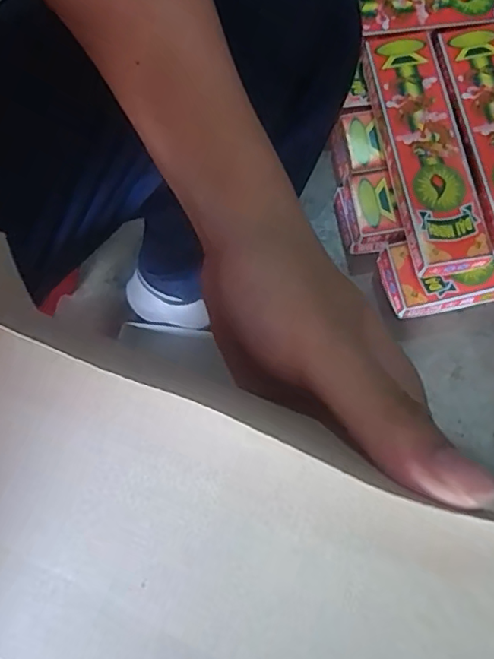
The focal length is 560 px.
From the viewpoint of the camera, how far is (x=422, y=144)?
654 mm

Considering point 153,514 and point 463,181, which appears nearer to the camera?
point 153,514

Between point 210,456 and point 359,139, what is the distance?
61.8 cm

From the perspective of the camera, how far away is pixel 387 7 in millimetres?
690

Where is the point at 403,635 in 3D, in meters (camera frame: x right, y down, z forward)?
(0.046, 0.087, 0.173)

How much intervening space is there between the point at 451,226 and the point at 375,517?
0.525 m

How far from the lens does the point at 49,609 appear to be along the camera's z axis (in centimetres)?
20.6

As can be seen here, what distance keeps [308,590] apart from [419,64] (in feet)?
2.206

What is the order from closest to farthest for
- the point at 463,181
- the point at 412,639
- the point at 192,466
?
the point at 412,639, the point at 192,466, the point at 463,181

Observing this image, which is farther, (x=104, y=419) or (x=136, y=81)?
(x=136, y=81)

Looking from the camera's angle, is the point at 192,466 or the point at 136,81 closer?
the point at 192,466

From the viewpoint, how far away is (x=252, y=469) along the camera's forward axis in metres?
0.190

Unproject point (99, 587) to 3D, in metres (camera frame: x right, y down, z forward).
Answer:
(-0.048, 0.084, 0.203)

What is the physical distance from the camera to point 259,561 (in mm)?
188

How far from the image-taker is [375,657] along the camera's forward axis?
17.4 cm

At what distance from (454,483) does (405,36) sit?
0.703m

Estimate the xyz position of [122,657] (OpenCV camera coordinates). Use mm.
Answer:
(-39, 104, 199)

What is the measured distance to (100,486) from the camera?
0.203 meters

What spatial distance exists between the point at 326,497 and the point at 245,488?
26mm

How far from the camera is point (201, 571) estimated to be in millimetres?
194

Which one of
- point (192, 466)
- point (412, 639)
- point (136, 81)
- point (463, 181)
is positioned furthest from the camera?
point (463, 181)

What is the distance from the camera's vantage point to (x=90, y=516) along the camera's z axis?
204mm
